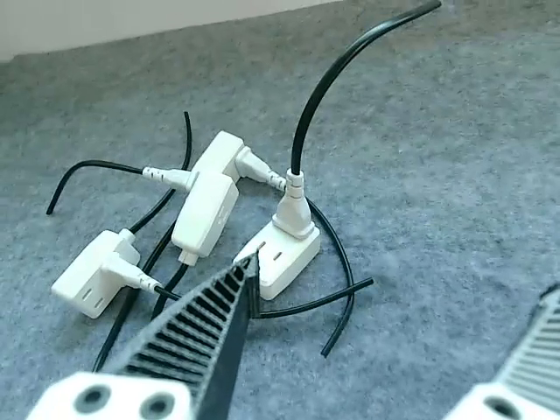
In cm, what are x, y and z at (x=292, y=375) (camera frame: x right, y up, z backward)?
(0.6, -8.2, -19.7)

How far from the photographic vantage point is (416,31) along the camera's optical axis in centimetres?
34.4

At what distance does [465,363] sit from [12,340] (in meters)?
0.27

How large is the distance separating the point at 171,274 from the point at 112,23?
0.34 meters

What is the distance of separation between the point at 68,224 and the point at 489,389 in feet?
1.01

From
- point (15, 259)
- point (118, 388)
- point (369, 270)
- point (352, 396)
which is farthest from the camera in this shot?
point (15, 259)

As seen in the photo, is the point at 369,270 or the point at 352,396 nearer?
the point at 352,396

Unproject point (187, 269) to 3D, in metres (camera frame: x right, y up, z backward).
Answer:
(-0.059, -0.038, -0.252)

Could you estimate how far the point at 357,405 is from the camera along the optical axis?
0.599 feet

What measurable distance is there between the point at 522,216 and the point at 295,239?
0.413 feet

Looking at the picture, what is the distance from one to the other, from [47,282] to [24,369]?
0.06 metres

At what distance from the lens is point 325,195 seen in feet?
0.85

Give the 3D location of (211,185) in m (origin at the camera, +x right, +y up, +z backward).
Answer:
(-0.039, 0.014, -0.227)

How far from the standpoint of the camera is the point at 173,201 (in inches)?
11.54

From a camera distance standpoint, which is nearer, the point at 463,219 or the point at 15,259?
the point at 463,219

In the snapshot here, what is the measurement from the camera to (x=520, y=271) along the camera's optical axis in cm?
20.1

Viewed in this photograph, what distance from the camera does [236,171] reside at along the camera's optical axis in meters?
0.28

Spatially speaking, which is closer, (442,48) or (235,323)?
(235,323)

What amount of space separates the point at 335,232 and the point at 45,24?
1.438 feet

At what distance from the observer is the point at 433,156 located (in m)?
0.26

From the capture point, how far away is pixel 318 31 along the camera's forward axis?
38.3 cm

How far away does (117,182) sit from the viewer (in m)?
0.32

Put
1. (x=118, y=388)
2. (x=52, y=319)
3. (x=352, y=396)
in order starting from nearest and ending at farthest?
(x=118, y=388)
(x=352, y=396)
(x=52, y=319)
